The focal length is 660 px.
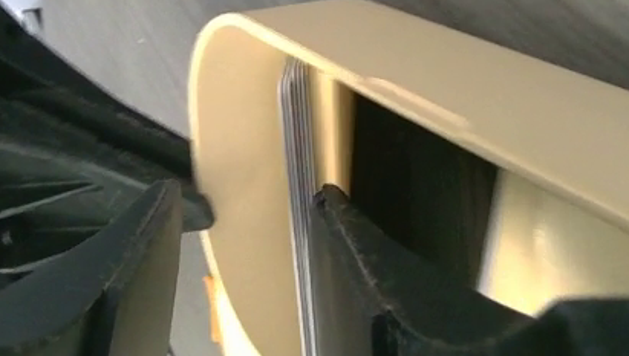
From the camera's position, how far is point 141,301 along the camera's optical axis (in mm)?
91

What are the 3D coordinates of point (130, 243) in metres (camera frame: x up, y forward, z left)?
(-0.010, 0.101, 0.028)

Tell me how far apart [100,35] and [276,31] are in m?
0.345

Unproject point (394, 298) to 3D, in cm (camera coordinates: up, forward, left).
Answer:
(-1.4, 8.2, -0.9)

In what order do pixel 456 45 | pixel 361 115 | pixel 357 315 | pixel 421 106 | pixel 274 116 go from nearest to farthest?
pixel 357 315 → pixel 421 106 → pixel 456 45 → pixel 361 115 → pixel 274 116

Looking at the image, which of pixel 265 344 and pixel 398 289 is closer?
pixel 398 289

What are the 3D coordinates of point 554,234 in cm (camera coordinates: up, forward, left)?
(-1.1, 14.1, -4.8)

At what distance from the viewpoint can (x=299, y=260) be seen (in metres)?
0.212

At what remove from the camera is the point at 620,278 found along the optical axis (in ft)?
0.430

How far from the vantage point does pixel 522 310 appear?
152 mm

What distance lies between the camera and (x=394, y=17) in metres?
0.153

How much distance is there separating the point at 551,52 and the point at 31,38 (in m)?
0.153

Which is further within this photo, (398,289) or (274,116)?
(274,116)

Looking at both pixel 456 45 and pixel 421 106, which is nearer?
pixel 421 106

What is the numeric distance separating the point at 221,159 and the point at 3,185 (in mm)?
68

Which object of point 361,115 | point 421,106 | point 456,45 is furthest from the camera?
point 361,115

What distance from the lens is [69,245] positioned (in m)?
0.207

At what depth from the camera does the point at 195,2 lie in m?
0.283

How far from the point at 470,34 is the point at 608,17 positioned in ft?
0.112

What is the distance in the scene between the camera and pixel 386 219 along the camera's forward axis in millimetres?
177

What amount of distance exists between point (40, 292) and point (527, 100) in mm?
82

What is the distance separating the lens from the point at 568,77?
0.409 ft

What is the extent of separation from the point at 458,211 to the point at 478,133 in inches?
2.31
